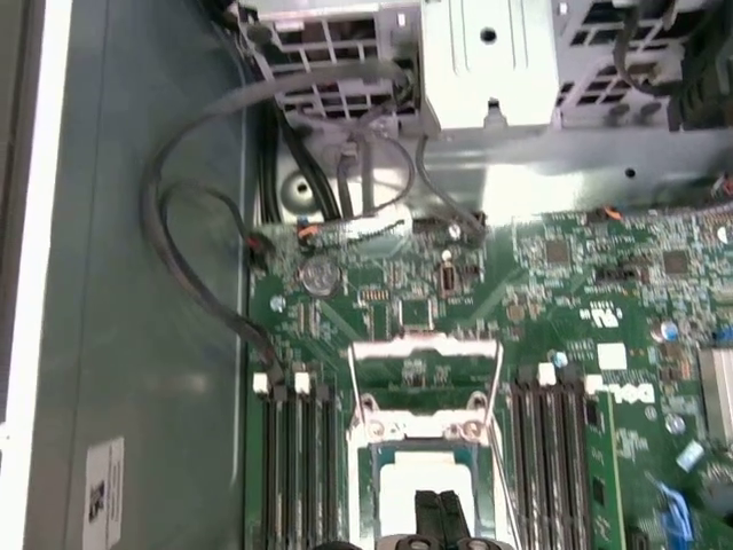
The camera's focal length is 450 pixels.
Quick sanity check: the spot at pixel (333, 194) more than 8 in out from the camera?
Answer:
Yes.
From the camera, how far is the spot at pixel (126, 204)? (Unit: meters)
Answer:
Roughly 0.142 m.
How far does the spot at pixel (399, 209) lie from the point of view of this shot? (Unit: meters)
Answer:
Roughly 0.259 m.
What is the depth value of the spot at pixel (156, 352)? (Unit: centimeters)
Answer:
Roughly 15.8 cm.
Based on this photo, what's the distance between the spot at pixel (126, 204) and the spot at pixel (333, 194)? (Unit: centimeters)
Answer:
Roughly 13.8 cm.
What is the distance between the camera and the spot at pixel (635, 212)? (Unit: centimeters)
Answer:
Roughly 23.5 cm.
